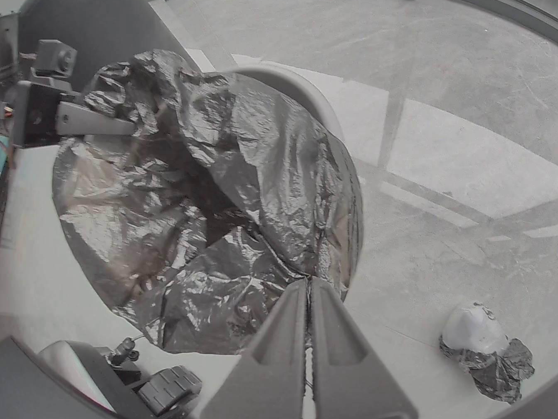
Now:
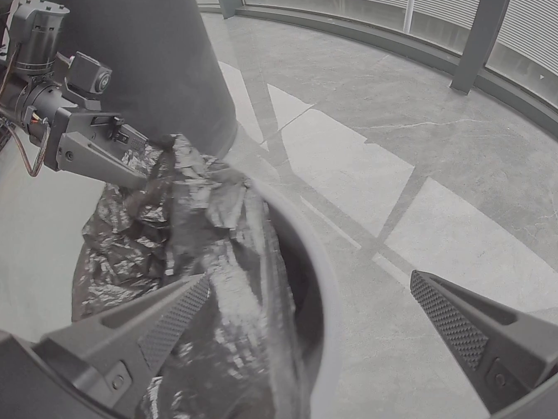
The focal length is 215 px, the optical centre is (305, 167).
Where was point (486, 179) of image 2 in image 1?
[448, 66]
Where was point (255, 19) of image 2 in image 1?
out of view
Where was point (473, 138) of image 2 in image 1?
[429, 34]
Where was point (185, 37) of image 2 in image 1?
[137, 18]
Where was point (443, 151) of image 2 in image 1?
[402, 51]
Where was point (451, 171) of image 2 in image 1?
[413, 66]
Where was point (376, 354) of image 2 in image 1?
[385, 238]
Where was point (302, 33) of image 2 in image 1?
out of view
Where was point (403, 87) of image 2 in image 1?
[353, 6]
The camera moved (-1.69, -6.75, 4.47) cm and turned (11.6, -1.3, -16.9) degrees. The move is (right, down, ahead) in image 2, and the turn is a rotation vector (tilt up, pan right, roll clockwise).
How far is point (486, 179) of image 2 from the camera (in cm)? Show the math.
In image 1: (448, 66)
Lens distortion: too large to triangulate
Estimated depth ≈ 39.2 cm
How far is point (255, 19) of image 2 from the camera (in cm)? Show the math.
In image 1: out of view, so can't triangulate
Estimated depth ≈ 116.1 cm
